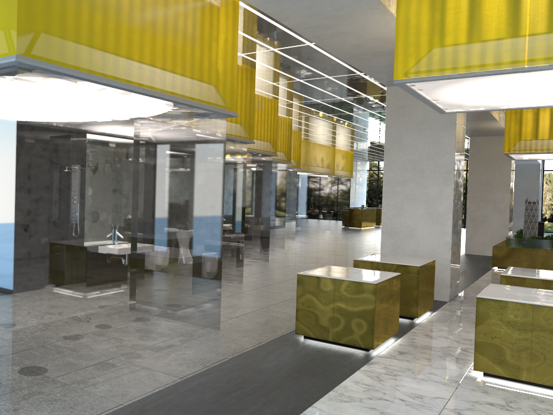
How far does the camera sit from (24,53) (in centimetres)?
541

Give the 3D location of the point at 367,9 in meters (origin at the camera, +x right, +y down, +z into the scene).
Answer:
(1.34, -3.03, 8.80)

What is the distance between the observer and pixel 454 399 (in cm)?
751

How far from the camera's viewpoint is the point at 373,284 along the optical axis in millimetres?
9097

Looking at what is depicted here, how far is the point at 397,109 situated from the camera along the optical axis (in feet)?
49.3

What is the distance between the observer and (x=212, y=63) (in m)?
8.95

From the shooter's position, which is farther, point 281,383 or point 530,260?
point 530,260

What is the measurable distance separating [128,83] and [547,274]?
28.7 ft

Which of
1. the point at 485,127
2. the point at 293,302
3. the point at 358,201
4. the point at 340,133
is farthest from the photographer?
the point at 358,201

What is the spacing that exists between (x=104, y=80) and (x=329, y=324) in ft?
17.8

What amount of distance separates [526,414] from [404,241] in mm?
7874

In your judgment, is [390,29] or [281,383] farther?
[390,29]

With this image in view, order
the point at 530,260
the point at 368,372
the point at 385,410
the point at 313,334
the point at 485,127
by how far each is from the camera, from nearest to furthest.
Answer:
the point at 385,410 < the point at 368,372 < the point at 313,334 < the point at 530,260 < the point at 485,127

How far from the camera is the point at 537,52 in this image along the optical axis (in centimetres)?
765

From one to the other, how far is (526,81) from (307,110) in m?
14.6

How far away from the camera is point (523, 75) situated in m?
8.10

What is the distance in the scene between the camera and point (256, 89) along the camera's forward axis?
59.4ft

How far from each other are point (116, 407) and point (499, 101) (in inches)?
314

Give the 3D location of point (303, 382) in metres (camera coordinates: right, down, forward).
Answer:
(0.32, 2.33, 7.49)

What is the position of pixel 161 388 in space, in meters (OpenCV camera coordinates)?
(-1.43, 2.28, 6.62)

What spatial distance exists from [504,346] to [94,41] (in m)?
6.85

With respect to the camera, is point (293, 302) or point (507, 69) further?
point (293, 302)

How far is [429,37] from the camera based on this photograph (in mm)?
8136
